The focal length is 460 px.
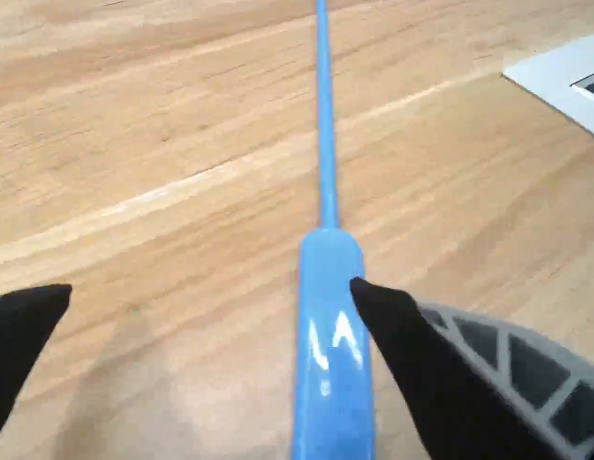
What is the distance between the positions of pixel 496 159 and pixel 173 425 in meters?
0.17

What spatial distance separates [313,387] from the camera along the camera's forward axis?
134 mm

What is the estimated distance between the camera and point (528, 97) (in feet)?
0.81

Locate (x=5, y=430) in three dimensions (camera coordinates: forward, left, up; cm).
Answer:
(11.8, 8.0, -5.9)

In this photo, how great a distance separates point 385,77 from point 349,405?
0.18m

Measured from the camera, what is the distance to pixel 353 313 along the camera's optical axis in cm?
15.0

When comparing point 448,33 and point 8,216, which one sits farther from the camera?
point 448,33

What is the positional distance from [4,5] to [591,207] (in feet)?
1.26

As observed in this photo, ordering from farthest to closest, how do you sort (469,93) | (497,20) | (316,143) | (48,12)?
(497,20) > (48,12) > (469,93) > (316,143)

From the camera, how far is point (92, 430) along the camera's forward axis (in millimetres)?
123

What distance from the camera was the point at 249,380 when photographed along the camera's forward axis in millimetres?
139

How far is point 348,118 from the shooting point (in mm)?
224

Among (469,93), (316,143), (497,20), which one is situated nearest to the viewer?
(316,143)

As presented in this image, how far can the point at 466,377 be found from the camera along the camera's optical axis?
0.08 m

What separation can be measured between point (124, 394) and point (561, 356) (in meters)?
0.11

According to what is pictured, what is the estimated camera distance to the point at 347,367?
139mm

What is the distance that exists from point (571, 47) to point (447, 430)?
0.970ft

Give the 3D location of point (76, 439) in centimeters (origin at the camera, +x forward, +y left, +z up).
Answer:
(12.0, 5.9, -6.0)

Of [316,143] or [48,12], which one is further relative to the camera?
[48,12]

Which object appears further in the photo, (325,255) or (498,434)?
(325,255)

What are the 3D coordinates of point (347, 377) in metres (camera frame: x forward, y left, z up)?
(0.137, -0.015, -0.042)

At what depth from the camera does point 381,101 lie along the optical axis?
0.769 ft
